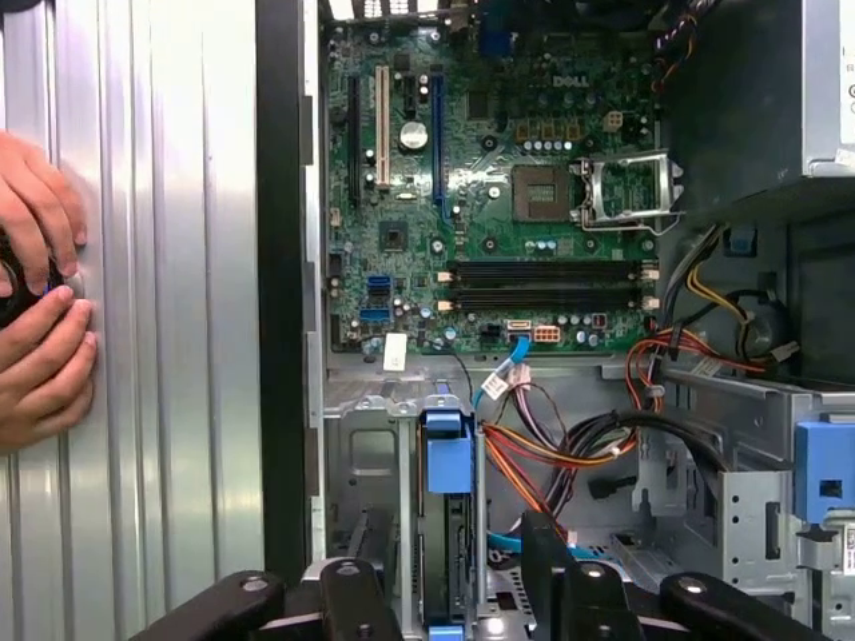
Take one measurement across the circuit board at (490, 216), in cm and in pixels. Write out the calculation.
True span ≈ 22.3 cm
Opposite edges: (490, 54), (490, 351)
Span in pixels = 351 - 54 = 297 px
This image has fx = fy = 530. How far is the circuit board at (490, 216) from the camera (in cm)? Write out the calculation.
Depth = focal length · true span / span in pixels = 530 · 22.3 / 297 = 39.8 cm
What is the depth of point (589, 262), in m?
0.390
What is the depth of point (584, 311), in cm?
39.3
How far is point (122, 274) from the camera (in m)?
0.409
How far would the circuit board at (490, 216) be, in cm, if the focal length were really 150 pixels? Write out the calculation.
Depth = focal length · true span / span in pixels = 150 · 22.3 / 297 = 11.3 cm
